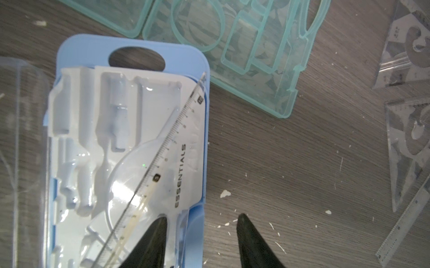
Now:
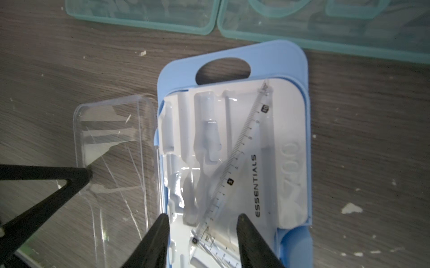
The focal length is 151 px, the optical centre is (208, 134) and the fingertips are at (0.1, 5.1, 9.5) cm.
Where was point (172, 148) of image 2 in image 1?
[66, 131]
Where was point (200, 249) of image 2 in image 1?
[97, 247]
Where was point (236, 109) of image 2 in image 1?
[148, 98]
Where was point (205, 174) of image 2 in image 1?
[109, 162]
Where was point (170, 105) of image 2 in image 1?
[69, 80]
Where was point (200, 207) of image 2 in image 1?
[100, 200]
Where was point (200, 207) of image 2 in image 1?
[100, 200]
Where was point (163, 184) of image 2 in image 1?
[52, 174]
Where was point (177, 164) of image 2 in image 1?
[73, 150]
